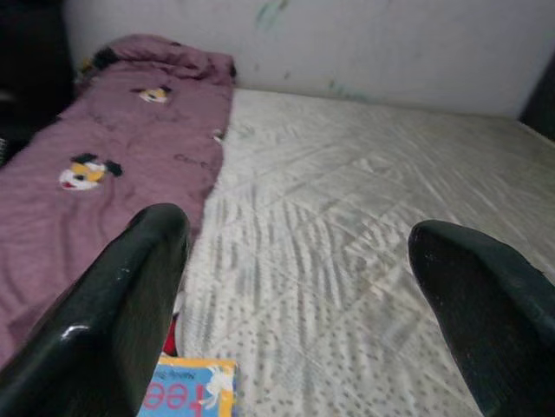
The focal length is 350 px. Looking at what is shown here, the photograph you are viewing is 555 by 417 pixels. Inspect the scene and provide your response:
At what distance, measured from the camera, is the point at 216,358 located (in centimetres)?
46.7

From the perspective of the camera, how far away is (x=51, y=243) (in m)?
0.551

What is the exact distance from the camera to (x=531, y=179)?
106.3cm

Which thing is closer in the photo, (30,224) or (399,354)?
(399,354)

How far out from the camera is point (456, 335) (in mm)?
81

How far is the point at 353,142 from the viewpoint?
1084mm

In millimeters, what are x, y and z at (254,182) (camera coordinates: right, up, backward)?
(-57, 60, -827)

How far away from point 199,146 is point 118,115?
10.41 inches

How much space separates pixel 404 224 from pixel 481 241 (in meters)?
0.730

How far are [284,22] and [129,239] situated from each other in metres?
1.351

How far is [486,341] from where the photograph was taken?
0.071 metres

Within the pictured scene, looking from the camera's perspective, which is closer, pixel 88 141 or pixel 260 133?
pixel 88 141

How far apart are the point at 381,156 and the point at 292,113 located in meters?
0.356

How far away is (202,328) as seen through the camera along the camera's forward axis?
0.499 meters

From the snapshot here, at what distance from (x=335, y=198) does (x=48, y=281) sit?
1.871 ft

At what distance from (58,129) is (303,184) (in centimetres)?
61.3

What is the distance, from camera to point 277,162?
920 mm

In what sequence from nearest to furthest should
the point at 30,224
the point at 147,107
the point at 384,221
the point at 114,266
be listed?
the point at 114,266, the point at 30,224, the point at 384,221, the point at 147,107

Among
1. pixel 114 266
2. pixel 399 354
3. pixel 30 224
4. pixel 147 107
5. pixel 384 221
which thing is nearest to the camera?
pixel 114 266

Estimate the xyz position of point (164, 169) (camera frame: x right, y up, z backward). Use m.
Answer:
(-0.249, 0.082, -0.769)

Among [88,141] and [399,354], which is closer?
[399,354]

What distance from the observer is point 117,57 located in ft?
3.913

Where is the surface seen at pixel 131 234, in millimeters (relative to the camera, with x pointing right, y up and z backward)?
(-33, -6, -79)
